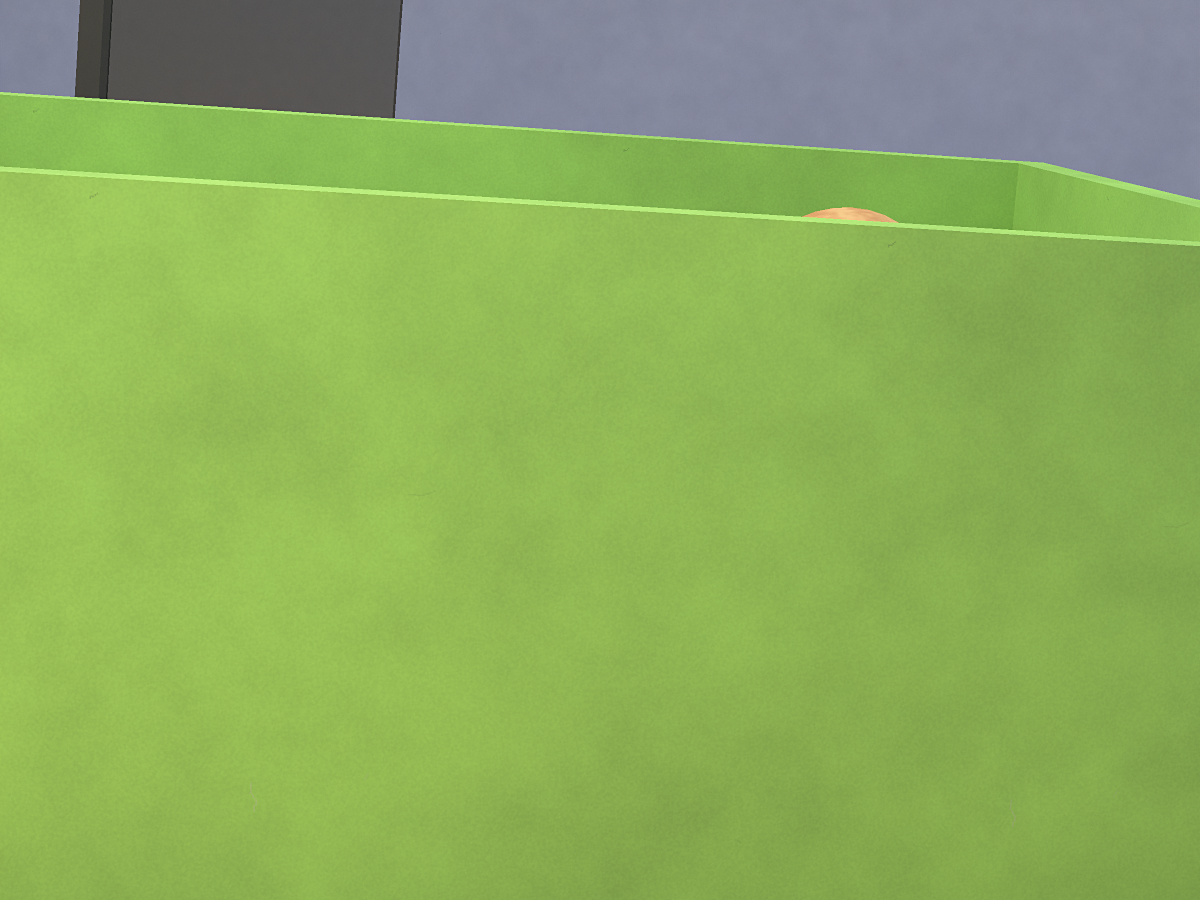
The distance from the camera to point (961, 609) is 79.2 cm.
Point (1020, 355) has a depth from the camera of 78.5 cm.
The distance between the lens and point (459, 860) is 77.6 cm.
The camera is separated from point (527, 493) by 76.5 cm.
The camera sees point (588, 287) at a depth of 75.9 cm.
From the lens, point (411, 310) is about 75.2 cm away.
